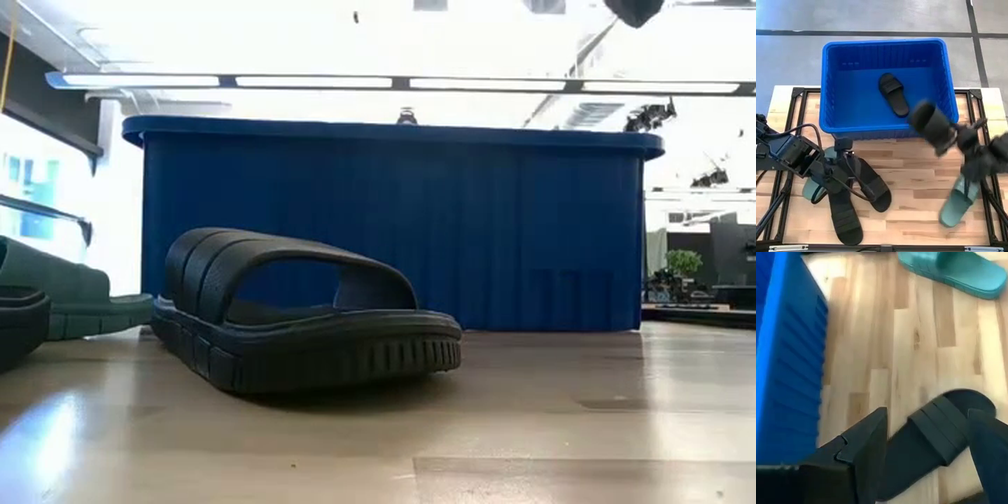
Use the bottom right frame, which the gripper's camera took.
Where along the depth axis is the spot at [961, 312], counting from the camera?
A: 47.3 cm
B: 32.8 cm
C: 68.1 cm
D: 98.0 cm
A

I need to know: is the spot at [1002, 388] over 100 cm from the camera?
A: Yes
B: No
B

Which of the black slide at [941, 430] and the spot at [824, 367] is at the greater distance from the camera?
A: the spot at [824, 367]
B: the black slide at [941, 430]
A

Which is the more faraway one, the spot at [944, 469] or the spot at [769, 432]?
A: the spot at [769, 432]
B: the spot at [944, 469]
B

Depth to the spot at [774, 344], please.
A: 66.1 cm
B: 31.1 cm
B

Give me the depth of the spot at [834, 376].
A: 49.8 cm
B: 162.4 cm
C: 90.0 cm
A

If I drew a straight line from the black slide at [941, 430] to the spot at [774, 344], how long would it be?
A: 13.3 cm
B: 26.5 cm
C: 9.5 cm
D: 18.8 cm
B

